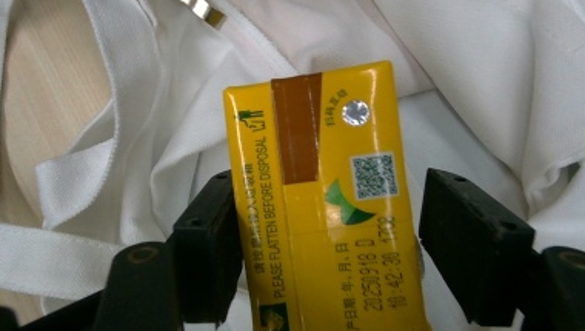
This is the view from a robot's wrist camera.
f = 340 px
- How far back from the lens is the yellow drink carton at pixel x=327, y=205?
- about 7.4 centimetres
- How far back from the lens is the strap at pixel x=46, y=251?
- about 13.1 centimetres
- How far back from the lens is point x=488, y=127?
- about 16.6 centimetres
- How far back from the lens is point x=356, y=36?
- about 16.9 centimetres
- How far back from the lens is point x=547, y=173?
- about 13.6 centimetres
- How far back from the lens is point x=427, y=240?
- about 9.4 centimetres
